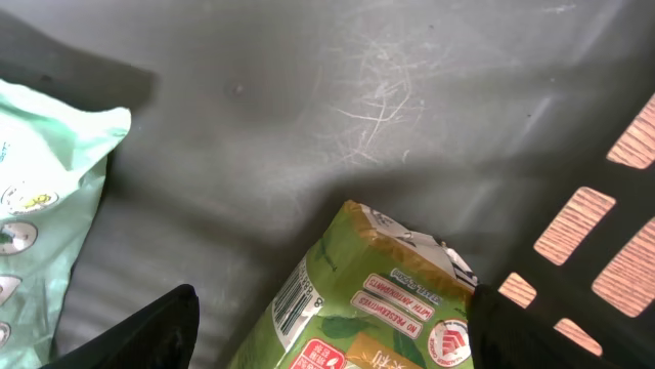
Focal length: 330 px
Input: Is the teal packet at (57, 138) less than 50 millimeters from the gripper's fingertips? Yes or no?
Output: no
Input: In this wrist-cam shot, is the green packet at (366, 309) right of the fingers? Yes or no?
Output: yes
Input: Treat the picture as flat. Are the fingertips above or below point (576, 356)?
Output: above
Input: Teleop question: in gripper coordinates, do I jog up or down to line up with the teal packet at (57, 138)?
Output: up
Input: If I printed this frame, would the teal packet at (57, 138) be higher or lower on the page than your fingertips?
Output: higher
